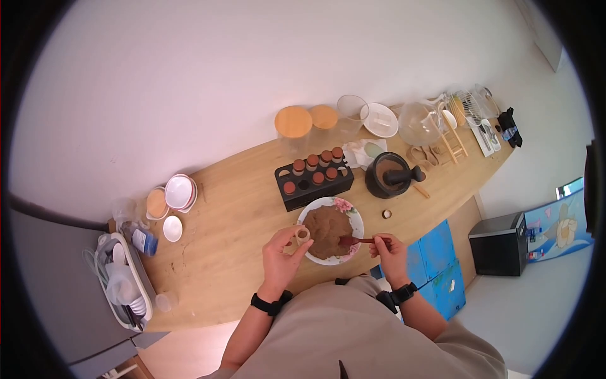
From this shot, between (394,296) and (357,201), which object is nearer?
(394,296)

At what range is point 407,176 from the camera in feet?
1.722

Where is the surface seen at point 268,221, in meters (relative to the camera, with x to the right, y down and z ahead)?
(-0.108, 0.097, 0.578)

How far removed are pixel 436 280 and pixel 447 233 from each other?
384 millimetres

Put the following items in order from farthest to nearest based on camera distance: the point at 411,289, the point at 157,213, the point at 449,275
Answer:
the point at 449,275 > the point at 157,213 > the point at 411,289

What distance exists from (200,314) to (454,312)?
188.1cm

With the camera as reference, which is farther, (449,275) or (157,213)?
(449,275)

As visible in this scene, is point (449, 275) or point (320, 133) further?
point (449, 275)

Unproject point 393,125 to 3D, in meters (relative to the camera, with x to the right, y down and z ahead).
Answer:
(0.321, -0.229, 0.617)

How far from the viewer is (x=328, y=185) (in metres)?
0.545

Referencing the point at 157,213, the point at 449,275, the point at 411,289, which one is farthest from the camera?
the point at 449,275

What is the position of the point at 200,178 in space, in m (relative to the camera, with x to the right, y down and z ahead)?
(-0.356, -0.036, 0.600)

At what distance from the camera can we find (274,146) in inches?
24.66

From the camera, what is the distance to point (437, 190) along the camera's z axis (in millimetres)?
641

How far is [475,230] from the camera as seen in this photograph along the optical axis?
1.473 metres

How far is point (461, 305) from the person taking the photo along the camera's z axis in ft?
3.504

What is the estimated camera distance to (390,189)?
56.4 cm

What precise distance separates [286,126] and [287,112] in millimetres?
45

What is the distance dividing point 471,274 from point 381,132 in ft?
6.583

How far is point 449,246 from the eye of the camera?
116.6 centimetres

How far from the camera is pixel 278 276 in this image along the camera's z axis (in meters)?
0.351

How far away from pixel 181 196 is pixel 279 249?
397 millimetres

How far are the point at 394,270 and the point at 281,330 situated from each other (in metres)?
0.282
